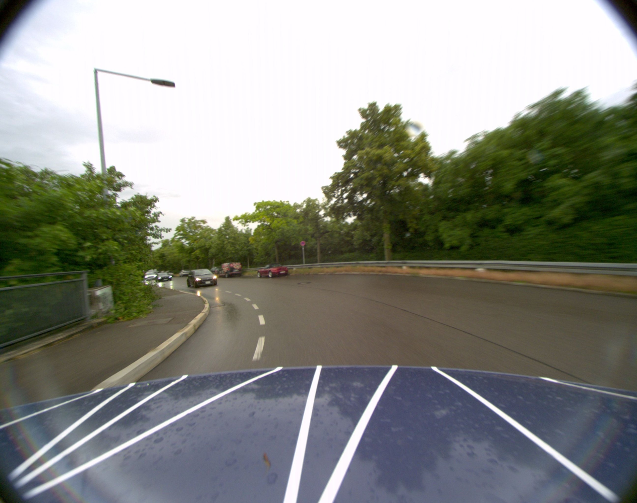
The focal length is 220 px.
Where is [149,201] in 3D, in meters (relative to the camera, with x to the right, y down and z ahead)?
(-6.90, -2.11, 9.05)

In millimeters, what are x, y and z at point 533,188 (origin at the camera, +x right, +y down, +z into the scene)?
(10133, -3069, 10582)

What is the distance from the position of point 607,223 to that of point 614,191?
1.13 metres

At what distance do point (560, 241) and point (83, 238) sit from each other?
1580 cm

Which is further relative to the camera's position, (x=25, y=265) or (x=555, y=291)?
(x=555, y=291)

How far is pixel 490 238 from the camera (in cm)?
1231

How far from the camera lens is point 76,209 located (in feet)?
19.0

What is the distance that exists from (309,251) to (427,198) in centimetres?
1535

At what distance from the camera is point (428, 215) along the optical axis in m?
13.8

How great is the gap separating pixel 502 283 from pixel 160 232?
13.6 m

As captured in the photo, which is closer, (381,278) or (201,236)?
(381,278)

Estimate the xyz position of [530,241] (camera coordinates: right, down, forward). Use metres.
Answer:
(9.25, -0.53, 9.82)

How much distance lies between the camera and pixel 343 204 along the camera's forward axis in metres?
15.1

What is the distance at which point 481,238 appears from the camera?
41.1 ft

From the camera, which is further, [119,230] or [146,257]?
[146,257]

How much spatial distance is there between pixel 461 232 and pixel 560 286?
6211 millimetres

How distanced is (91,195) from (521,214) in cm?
1589

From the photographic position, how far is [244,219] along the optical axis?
23.0 m

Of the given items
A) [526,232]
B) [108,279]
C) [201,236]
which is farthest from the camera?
[201,236]

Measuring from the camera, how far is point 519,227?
33.4 feet

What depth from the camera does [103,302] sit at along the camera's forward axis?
5776 mm

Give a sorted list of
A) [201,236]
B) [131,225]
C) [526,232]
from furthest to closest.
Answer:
[201,236] → [526,232] → [131,225]

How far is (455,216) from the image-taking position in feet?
43.7
